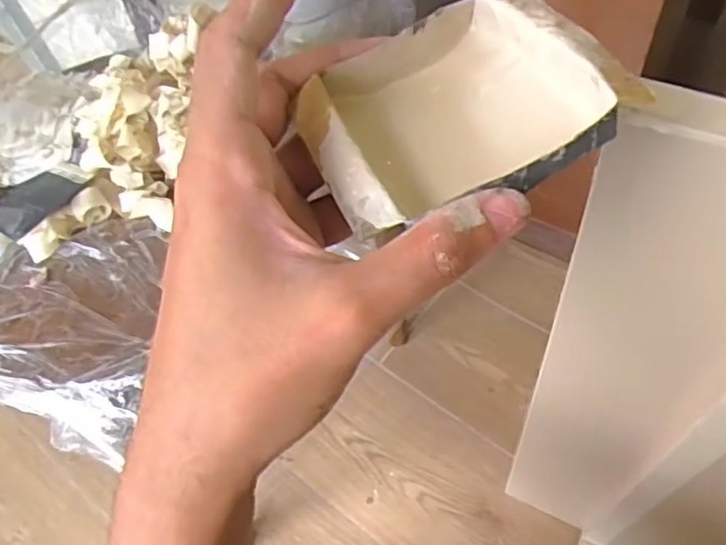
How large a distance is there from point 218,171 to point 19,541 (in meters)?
0.92

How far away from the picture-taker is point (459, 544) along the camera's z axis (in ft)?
2.71

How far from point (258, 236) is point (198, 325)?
0.03m

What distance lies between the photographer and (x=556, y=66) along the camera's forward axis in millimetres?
212

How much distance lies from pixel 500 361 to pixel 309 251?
837 mm

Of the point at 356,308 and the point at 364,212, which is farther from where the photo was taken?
the point at 364,212

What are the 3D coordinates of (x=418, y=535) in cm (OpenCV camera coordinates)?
(7.3, 34.7, 84.2)

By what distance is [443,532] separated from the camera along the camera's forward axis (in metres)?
0.84

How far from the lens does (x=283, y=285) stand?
18.2 cm

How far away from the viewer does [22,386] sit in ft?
1.76

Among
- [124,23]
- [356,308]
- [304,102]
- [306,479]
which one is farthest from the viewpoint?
[306,479]

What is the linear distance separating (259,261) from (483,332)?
850 mm

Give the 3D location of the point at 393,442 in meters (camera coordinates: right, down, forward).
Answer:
(0.044, 0.241, 0.908)

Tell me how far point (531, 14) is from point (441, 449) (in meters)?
0.76

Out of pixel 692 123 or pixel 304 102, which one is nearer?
pixel 304 102

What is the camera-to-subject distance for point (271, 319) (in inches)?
7.03

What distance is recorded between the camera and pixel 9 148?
706 millimetres

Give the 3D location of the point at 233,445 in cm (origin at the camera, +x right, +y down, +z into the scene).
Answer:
(-3.6, 4.9, 18.2)

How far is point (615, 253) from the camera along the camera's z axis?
325 millimetres

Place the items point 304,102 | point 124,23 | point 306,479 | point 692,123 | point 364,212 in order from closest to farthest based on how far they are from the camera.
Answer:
point 364,212 → point 304,102 → point 692,123 → point 124,23 → point 306,479

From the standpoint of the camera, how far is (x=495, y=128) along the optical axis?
0.734 ft

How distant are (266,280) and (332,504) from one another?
0.76 meters

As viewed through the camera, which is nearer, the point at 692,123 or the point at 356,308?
the point at 356,308
